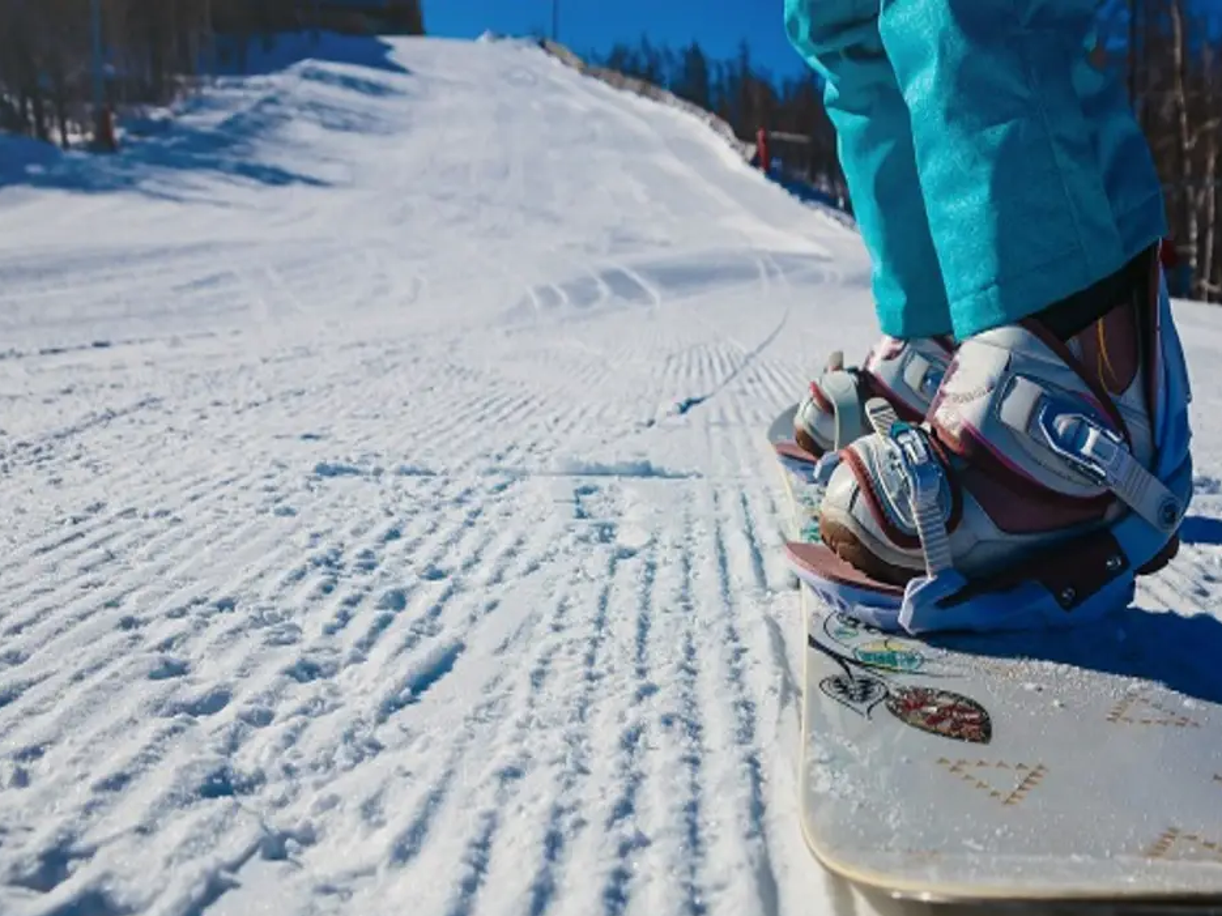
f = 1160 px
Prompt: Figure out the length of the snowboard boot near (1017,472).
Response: roughly 27.3 cm

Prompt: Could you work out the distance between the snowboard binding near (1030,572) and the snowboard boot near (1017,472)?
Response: roughly 6.4 cm

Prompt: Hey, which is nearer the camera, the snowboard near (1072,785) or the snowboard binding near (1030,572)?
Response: the snowboard

